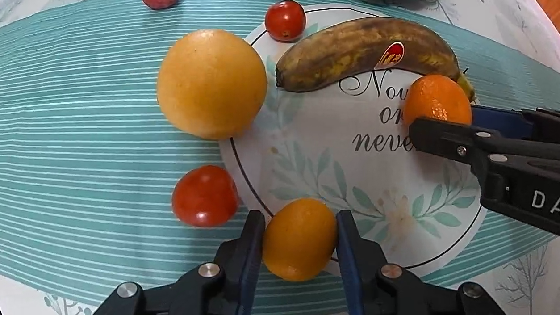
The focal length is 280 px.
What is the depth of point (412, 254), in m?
0.136
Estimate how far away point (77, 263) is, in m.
0.101
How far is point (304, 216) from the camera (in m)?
0.109
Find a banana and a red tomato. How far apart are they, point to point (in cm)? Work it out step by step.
Banana: at (360, 45), depth: about 14.7 cm
Red tomato: at (203, 199), depth: about 10.6 cm
Offset across the image: about 10.9 cm
Depth offset = 14.7 - 10.6 = 4.1 cm
Total distance = sqrt(offset across the image^2 + depth offset^2) = sqrt(10.9^2 + 4.1^2) = 11.6 cm
